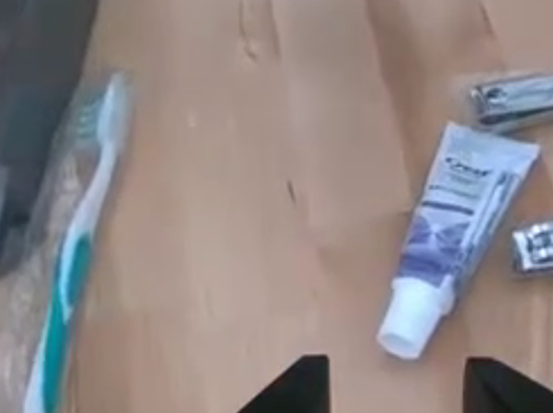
1. To grasp the tube seen at column 486, row 161, what opening width is needed?
2.6 centimetres
2. i need the depth for the toothbrush
29.9 centimetres
3. distance from the tube seen at column 486, row 161 to the toothbrush seen at column 104, row 127?
15.4 centimetres
4. Give me the depth of the tube seen at column 486, row 161.
27.6 centimetres
